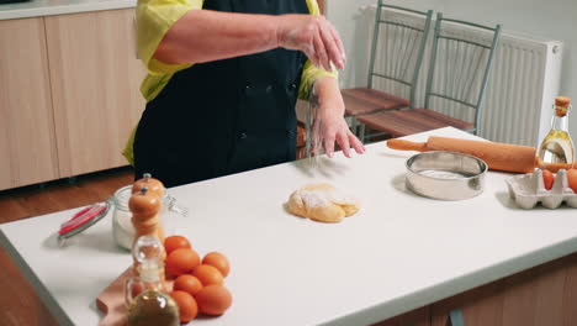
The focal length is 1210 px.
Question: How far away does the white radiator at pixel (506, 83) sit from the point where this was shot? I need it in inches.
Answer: 184.5

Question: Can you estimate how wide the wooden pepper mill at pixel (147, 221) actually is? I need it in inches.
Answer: 1.8

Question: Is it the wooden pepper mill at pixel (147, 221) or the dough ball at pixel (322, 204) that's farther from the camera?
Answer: dough ball

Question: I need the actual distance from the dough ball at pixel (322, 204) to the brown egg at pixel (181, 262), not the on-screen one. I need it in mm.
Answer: 409

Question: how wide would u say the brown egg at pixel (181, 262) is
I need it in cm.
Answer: 4.4

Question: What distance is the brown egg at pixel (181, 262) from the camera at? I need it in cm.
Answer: 209.0

